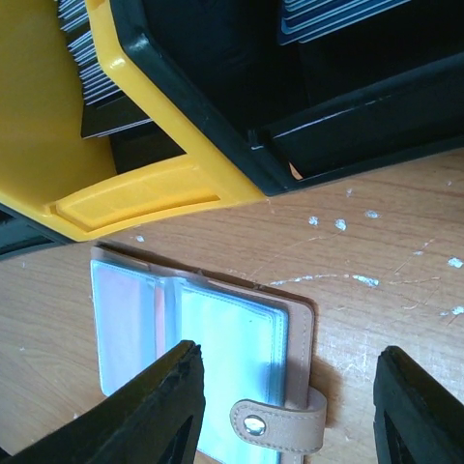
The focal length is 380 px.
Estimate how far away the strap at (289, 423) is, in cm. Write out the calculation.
Physical size ≈ 3.9 cm
Endpoints: (237, 434), (324, 417)
Size in the image = √((324 - 237)² + (434 - 417)²) = 89 px
Depth = focal length × physical size / size in the image = 380 × 3.9 / 89 = 16.7 cm
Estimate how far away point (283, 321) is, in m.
0.168
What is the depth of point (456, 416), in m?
0.059
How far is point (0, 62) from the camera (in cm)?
16.1
